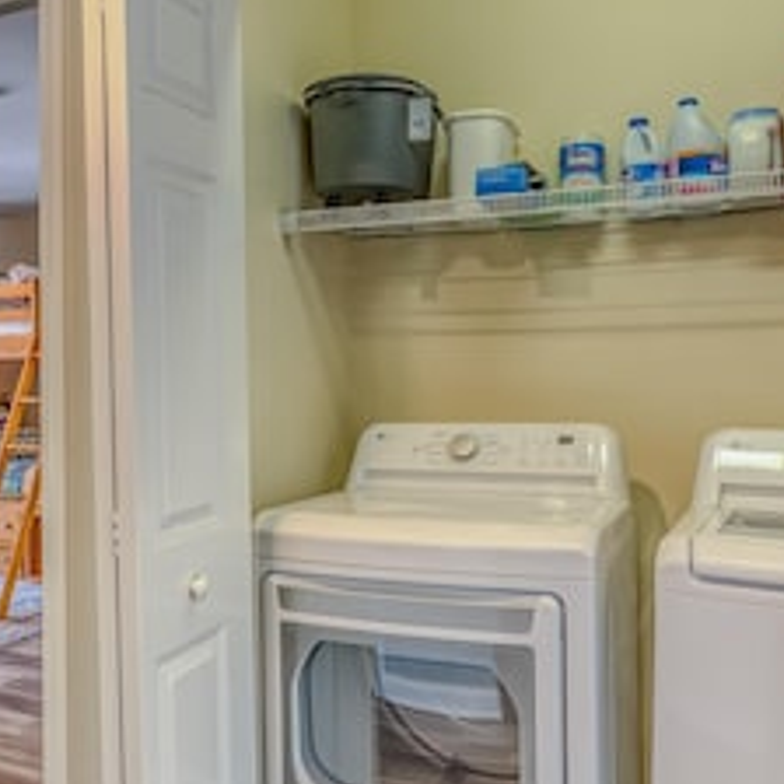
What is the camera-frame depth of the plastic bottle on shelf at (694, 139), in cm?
204.7
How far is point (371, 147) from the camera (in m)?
2.164
